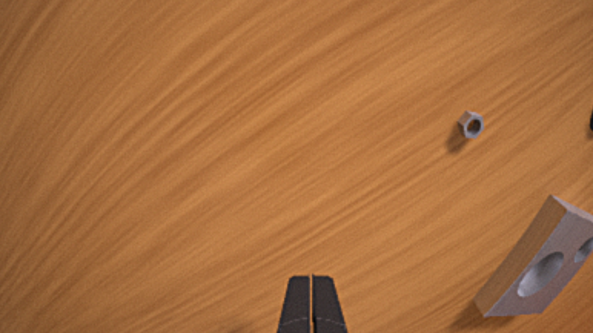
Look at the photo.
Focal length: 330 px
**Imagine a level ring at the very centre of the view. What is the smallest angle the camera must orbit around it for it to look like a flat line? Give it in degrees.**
61 degrees

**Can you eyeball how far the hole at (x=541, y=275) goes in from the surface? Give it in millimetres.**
11 mm

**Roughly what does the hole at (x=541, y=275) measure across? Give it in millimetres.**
39 mm

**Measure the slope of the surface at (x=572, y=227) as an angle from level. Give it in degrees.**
0 degrees

